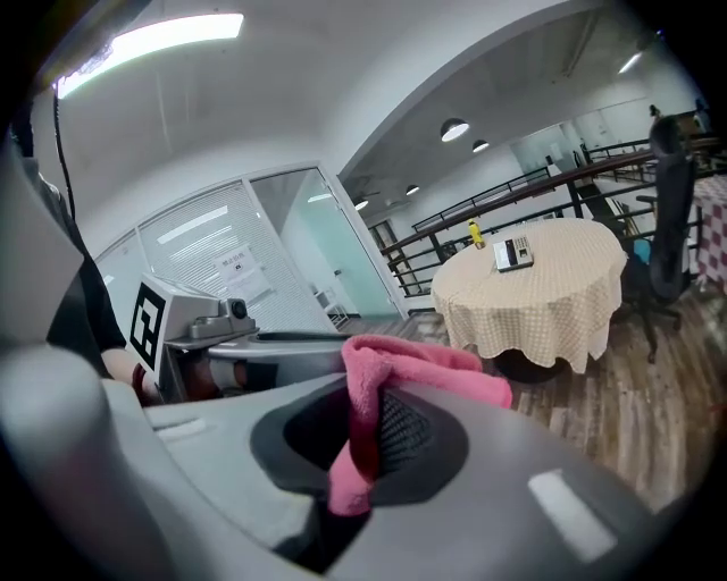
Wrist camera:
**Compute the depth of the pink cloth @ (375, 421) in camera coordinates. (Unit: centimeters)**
About 9.0 centimeters from the camera.

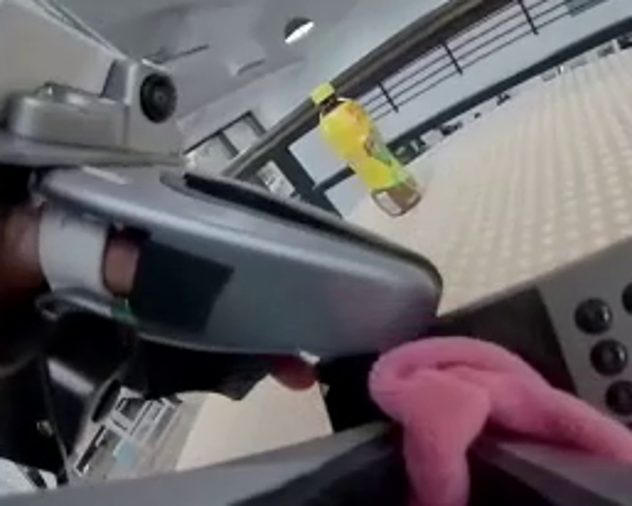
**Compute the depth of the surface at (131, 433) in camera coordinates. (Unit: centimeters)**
About 329.4 centimeters from the camera.

